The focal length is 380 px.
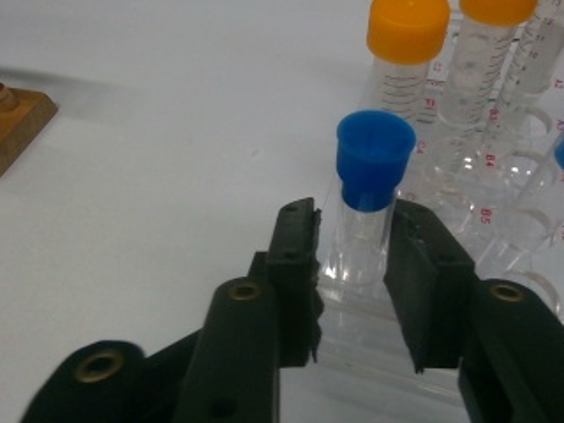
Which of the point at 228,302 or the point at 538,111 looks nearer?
the point at 228,302

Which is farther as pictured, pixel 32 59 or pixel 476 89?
pixel 32 59

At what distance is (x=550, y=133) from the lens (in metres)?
0.131

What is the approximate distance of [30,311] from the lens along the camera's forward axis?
0.198 m

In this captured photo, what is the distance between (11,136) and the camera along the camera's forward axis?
0.832 ft

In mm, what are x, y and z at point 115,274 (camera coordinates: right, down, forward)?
(-85, 32, 204)

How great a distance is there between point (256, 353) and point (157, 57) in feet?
0.983

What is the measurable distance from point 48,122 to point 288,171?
6.93 inches

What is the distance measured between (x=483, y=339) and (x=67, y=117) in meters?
0.296

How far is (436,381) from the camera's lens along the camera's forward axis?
0.153 metres

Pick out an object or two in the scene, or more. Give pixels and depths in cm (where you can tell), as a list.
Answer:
- clear acrylic rack [549, 291]
- blue-capped tube [365, 198]: 7.0 cm

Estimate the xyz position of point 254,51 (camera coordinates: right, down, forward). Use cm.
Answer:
(-2.0, -12.2, 29.5)

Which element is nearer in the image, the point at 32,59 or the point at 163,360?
the point at 163,360

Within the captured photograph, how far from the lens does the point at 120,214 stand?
22.5 centimetres

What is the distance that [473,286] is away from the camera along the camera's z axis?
0.070 metres

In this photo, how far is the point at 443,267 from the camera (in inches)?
2.75

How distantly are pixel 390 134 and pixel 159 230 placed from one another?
0.572 feet

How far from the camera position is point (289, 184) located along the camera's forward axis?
0.724ft
